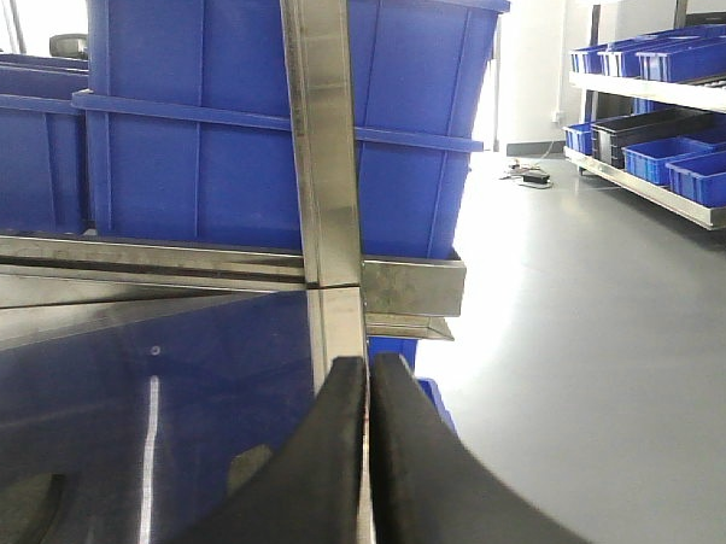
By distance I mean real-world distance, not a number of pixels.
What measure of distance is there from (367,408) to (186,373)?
1.443ft

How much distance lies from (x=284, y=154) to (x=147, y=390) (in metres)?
0.332

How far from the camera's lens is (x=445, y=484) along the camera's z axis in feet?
0.246

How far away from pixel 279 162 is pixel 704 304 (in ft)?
7.354

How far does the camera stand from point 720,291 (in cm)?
249.4

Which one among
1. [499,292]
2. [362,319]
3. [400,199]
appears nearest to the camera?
[362,319]

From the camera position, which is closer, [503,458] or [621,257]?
[503,458]

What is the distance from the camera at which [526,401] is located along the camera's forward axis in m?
1.865

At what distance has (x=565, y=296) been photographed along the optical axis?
2.548 m

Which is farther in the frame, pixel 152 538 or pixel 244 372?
pixel 244 372

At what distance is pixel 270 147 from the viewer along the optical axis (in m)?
0.710

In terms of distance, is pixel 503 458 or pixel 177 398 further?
pixel 503 458

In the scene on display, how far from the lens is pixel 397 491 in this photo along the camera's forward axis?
0.075m

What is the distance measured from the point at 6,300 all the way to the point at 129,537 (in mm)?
425

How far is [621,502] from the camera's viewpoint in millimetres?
1456

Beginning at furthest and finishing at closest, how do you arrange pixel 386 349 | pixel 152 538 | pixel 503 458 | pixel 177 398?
pixel 503 458 > pixel 386 349 > pixel 177 398 > pixel 152 538

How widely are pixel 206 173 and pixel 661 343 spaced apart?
1923mm

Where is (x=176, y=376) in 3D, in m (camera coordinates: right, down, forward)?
(-0.156, 0.088, 0.510)

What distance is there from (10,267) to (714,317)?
2365 mm

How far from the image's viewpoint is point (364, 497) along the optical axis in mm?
113

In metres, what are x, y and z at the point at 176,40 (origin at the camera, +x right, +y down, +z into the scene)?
(-0.206, -0.257, 0.662)

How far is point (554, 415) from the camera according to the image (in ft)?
5.856

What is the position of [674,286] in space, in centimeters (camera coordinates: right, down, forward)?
(132.9, 6.1, 257.3)
